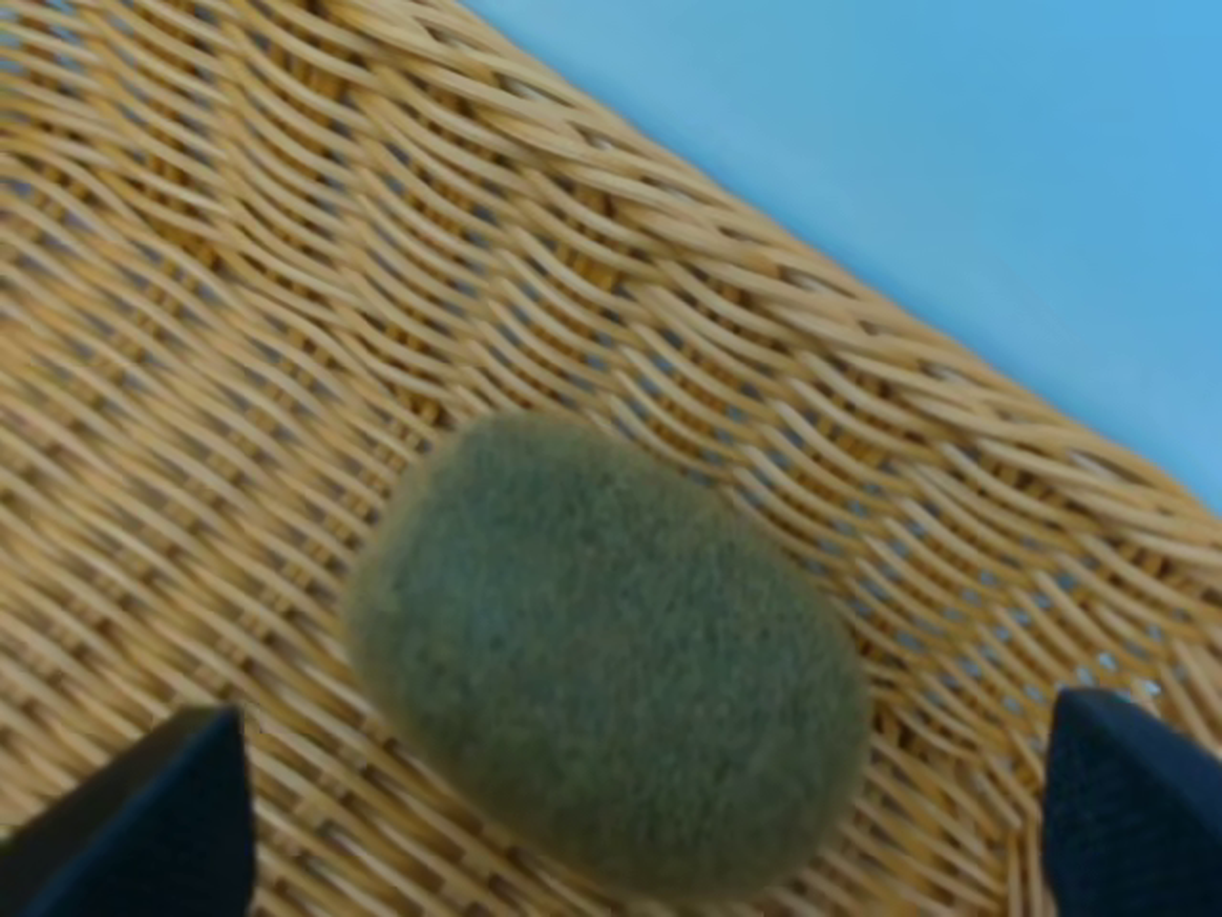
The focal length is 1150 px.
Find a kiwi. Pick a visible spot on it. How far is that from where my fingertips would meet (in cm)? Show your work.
Where the fingertips would meet: pixel (653, 763), depth ≈ 12.0 cm
Kiwi: pixel (611, 650), depth ≈ 14.9 cm
Ahead = object depth − fingertip depth = 14.9 − 12.0 = 2.9 cm
Right of the fingertips ≈ -0.4 cm
Down from the fingertips ≈ -0.7 cm
Distance = √(ahead² + right² + down²) = √(2.9² + (-0.4)² + (-0.7)²) = 3.0 cm
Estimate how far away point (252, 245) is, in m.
0.20
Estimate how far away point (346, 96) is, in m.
0.17
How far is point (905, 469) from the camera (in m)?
0.17
